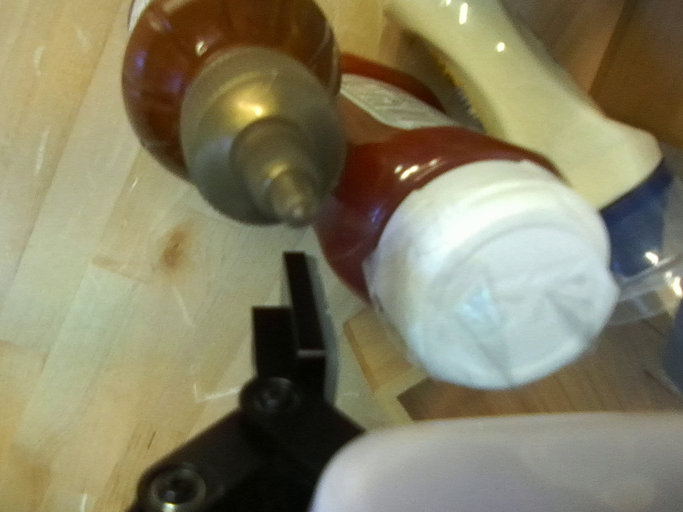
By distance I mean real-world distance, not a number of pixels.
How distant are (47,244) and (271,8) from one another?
17.4cm

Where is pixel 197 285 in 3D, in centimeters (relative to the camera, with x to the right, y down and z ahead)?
(-6.8, 1.4, 30.0)

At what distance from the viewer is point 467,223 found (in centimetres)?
15.0

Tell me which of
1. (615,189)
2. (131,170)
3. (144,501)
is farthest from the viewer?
(131,170)

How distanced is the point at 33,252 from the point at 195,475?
0.700 feet

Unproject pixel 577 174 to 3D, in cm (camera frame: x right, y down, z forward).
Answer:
(7.5, -2.7, 22.7)

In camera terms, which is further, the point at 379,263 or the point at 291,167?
the point at 379,263

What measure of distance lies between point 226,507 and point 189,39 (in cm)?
10.2

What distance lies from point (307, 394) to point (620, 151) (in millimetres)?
164

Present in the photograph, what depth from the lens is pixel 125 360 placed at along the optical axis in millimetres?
308

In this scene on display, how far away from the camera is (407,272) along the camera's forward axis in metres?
0.155

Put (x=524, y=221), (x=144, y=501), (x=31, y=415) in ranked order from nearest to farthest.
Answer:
(x=144, y=501)
(x=524, y=221)
(x=31, y=415)

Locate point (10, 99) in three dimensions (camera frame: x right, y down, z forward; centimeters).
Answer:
(-13.0, -6.2, 24.1)

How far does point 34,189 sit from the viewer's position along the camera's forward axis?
0.850ft

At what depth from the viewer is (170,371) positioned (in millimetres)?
317

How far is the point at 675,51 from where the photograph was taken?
267 mm

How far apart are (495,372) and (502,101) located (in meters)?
0.099

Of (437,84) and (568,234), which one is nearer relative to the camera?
(568,234)

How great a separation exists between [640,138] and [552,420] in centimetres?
17.2

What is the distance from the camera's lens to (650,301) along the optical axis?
0.770 feet

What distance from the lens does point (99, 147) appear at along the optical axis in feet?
0.850

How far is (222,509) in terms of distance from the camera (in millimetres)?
93

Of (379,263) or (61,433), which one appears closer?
(379,263)
